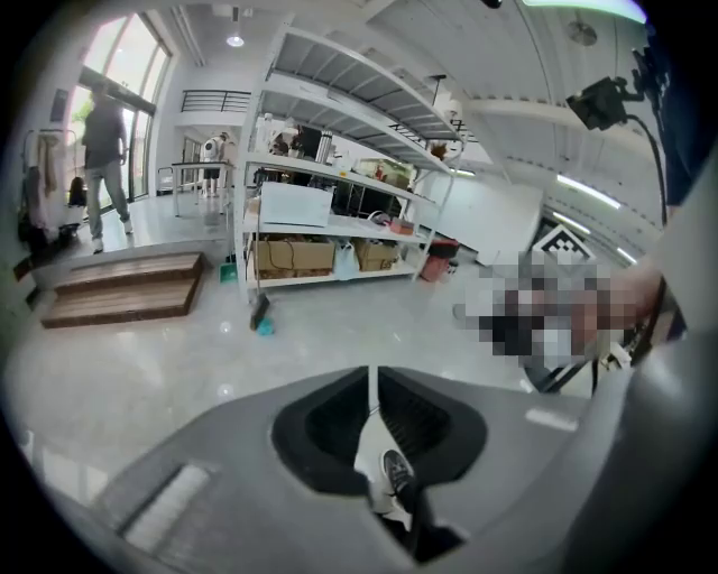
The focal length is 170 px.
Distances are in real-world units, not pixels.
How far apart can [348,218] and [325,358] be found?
4.469ft

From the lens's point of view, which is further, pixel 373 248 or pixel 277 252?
pixel 373 248

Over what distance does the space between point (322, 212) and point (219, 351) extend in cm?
107.7

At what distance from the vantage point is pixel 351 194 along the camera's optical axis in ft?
10.65

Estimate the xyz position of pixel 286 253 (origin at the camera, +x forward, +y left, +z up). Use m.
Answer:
(1.076, 0.542, 0.223)

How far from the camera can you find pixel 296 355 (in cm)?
91.6

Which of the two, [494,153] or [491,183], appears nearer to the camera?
[494,153]

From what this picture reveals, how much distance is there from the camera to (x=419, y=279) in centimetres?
229.0

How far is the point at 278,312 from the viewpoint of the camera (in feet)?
3.80

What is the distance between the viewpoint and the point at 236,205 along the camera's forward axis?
758 millimetres

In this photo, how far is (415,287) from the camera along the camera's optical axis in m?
2.06

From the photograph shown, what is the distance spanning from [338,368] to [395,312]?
2.573 ft

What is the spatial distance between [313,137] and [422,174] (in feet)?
4.62

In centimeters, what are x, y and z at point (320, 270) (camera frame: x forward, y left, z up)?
(135.4, 37.7, 13.0)

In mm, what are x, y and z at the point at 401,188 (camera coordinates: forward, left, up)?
(1312, -300, 840)

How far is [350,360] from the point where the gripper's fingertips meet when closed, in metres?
0.98

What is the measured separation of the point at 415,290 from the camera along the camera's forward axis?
6.506ft

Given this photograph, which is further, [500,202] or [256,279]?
[500,202]

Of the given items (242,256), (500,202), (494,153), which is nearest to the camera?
(242,256)

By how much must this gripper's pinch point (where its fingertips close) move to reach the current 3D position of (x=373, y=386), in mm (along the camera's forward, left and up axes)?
(774, -32, -521)

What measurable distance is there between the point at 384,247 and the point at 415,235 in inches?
18.23

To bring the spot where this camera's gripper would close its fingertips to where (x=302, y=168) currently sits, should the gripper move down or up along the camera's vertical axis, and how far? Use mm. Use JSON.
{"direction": "up", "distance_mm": 768}

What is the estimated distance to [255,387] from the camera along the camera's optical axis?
68.2 cm

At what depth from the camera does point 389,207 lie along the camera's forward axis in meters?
3.50

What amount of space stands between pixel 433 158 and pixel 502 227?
3.81 metres

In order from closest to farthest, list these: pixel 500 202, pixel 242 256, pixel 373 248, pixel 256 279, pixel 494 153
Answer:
pixel 242 256 → pixel 256 279 → pixel 373 248 → pixel 494 153 → pixel 500 202

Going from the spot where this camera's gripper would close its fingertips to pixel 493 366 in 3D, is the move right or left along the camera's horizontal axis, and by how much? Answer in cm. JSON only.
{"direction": "right", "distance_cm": 108.8}
